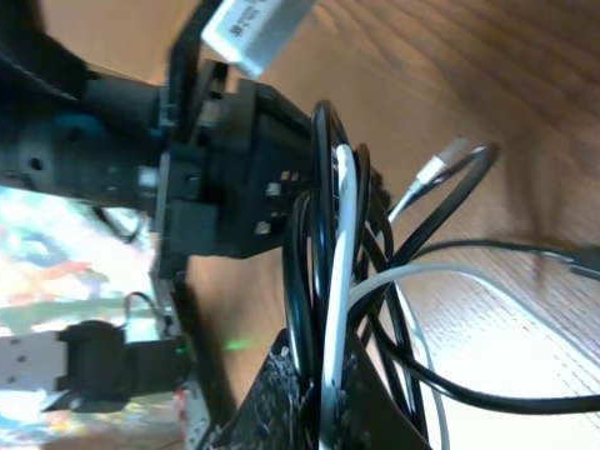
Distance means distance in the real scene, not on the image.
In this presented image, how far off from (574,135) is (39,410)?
0.48 meters

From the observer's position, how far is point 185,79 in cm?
14.2

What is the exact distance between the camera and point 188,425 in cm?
45.9

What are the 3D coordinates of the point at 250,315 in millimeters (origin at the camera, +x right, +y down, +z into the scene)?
(-53, 98, 441)

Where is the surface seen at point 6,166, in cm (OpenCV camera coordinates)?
(-10.9, -2.2, 15.2)

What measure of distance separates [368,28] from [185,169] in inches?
10.61

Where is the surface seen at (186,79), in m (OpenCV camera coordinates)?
(-0.040, -0.051, 0.143)

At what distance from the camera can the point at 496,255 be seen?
23.5cm

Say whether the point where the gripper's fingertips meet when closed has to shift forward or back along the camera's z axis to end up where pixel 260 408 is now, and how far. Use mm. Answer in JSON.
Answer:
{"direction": "back", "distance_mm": 32}

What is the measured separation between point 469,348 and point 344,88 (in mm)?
237

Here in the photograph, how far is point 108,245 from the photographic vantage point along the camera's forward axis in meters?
1.03

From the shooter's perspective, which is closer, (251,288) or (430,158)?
(430,158)

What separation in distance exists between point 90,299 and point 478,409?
1.11m

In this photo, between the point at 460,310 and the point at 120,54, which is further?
the point at 120,54

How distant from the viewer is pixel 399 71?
310 millimetres

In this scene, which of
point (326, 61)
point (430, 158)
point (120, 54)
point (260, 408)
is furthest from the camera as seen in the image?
point (120, 54)

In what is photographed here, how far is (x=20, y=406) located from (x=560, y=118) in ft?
1.59

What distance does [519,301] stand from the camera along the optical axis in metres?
0.22

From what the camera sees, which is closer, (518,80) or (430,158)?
(518,80)

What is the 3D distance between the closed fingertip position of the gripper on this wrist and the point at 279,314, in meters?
0.31

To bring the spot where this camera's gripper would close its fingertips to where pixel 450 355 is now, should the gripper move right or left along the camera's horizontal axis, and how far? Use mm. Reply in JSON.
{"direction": "right", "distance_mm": 92}

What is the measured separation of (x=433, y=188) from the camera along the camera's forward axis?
10.65 inches

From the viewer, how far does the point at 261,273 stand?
1.415 feet

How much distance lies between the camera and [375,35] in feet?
1.10

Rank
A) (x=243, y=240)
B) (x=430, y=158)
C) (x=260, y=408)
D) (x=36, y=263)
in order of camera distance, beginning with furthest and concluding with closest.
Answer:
(x=36, y=263) → (x=430, y=158) → (x=243, y=240) → (x=260, y=408)

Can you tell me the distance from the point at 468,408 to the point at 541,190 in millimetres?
133

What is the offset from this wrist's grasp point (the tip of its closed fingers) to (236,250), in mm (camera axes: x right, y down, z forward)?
(-29, -23, 83)
